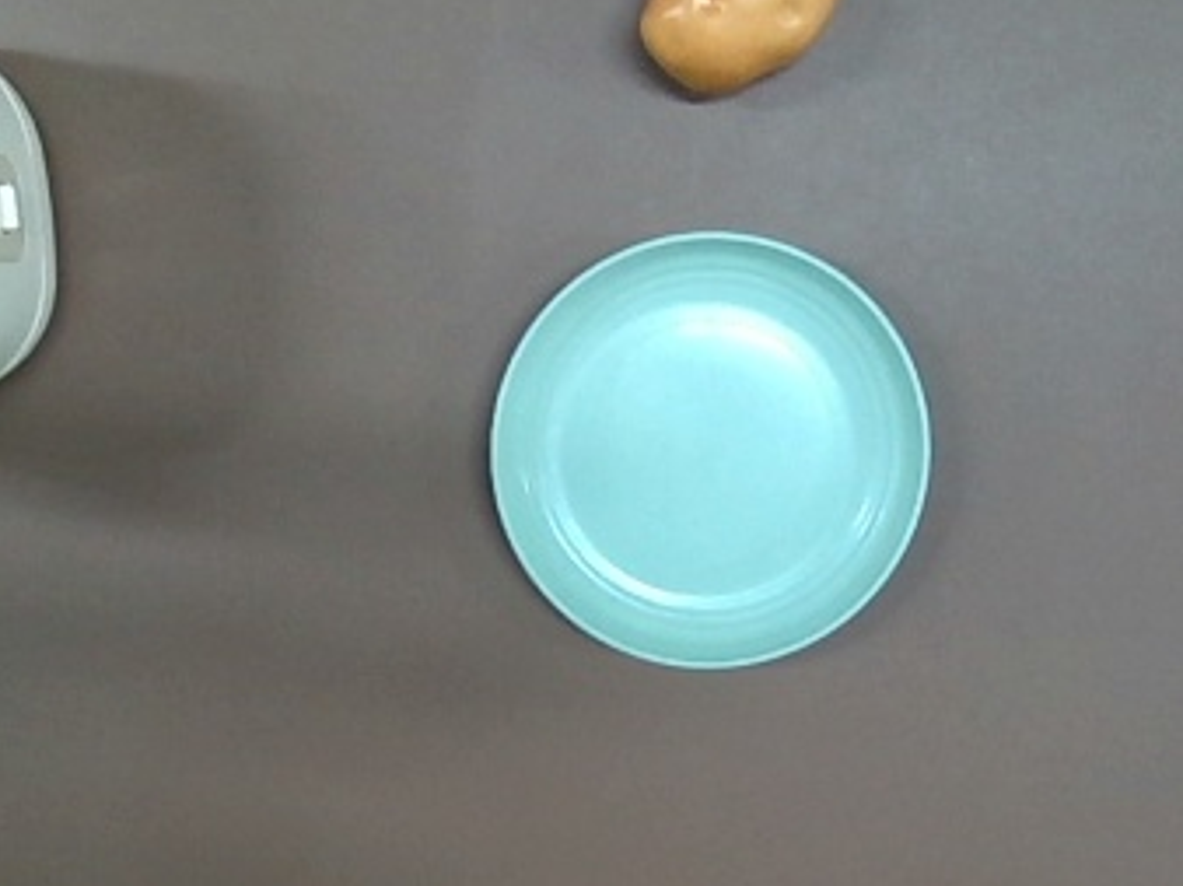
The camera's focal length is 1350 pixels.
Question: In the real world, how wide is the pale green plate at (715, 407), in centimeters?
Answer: 20

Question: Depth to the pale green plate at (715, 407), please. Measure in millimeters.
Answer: 621

